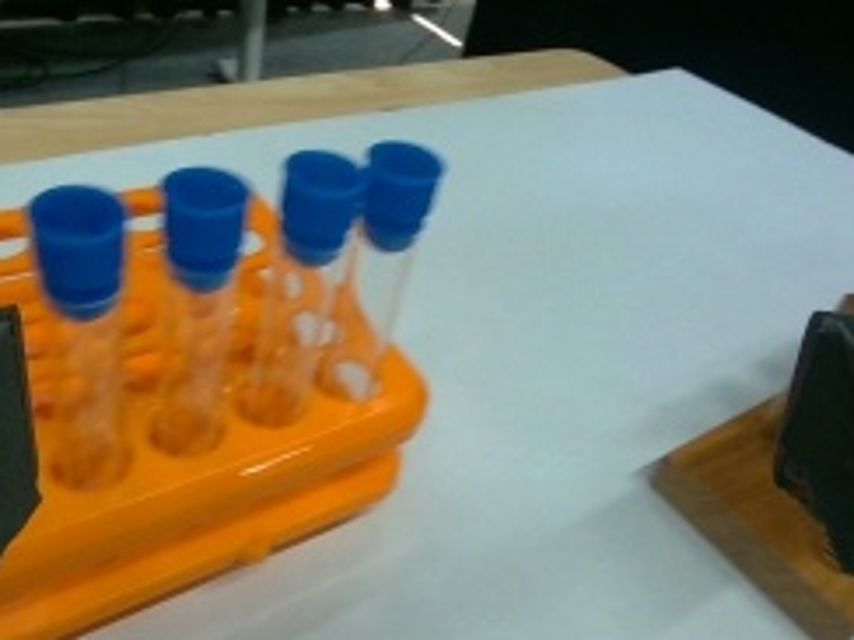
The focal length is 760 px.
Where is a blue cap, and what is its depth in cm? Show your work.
Position in the image: (204, 194)
Endpoints: (204, 169), (204, 288)
Size in the image = 288 - 169 = 119 px
Real size ~ 2.2 cm
Depth = focal length * real size / size in the image = 760 * 2.2 / 119 = 14.1 cm
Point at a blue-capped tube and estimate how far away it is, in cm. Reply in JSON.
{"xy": [320, 187], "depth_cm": 14.4}
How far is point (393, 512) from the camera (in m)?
0.23
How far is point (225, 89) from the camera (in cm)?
49.2
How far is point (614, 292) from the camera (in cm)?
33.9
